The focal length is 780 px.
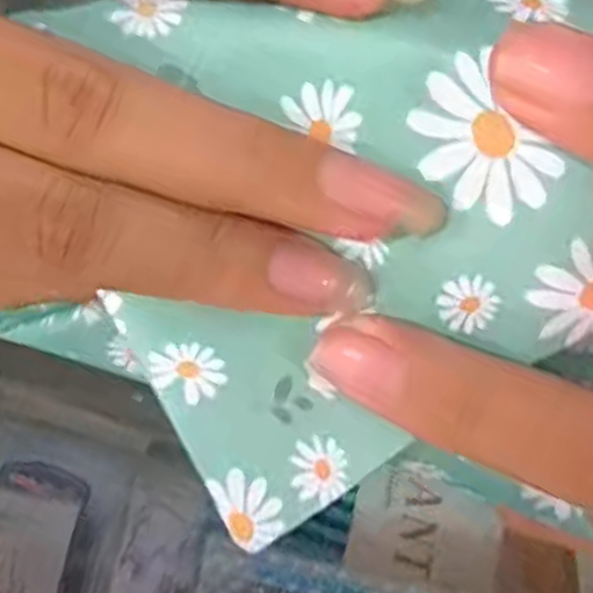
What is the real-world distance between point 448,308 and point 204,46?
55mm

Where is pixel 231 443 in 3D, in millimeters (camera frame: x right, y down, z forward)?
(-11, 23, 127)

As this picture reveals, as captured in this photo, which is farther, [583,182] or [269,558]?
[269,558]

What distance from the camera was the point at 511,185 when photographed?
0.377ft

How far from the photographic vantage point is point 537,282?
120 mm

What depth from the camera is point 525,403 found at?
0.116m

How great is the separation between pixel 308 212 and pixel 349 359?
0.99 inches

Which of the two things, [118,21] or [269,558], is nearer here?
[118,21]

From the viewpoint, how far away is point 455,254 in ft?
0.397

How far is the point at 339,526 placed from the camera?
0.415 metres

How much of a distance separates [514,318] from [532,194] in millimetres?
20

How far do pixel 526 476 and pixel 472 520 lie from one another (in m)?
0.321

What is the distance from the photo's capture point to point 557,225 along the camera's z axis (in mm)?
116

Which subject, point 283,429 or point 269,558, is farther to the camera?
point 269,558

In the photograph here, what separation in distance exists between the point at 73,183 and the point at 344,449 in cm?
6.0

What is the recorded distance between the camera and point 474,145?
114mm

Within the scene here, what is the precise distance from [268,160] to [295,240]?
0.59 inches

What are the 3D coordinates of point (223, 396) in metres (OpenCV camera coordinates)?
(-0.012, 0.016, 0.126)

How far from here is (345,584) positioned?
32.4 centimetres

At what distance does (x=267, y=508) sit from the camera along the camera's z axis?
0.129 metres

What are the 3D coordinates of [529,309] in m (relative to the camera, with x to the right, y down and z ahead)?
(0.034, 0.001, 0.123)
